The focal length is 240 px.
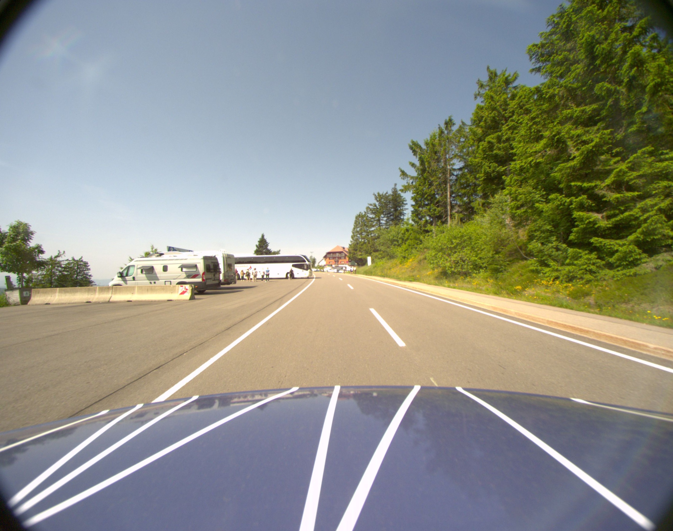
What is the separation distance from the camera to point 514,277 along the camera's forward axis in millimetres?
12919

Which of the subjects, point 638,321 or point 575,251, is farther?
point 575,251

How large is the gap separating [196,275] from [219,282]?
197cm

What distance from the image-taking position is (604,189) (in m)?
8.76

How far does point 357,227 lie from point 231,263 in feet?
197

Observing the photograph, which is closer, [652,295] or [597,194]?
[652,295]

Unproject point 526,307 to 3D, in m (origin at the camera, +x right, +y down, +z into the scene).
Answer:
(6.92, 1.44, 8.65)

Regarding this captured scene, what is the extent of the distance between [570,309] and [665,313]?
186 centimetres

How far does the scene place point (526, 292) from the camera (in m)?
10.9

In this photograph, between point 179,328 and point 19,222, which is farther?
point 19,222

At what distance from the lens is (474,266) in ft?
52.4

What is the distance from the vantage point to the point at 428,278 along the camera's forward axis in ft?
66.4

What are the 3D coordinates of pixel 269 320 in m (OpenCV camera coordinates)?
(-2.21, 1.70, 7.71)

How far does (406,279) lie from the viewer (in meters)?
24.5

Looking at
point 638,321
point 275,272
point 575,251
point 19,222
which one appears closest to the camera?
point 638,321

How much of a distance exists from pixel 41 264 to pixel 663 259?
29432mm

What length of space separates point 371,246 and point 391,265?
3226 cm

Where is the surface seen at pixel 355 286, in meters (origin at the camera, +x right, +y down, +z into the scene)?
(1.36, 1.48, 18.71)

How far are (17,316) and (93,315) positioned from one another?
3.18 metres

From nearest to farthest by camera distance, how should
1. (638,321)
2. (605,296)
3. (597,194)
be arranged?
(638,321) < (605,296) < (597,194)

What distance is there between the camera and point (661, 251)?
8.62 m

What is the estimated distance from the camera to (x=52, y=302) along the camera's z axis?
12.1 metres

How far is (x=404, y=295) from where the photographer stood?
13060 millimetres
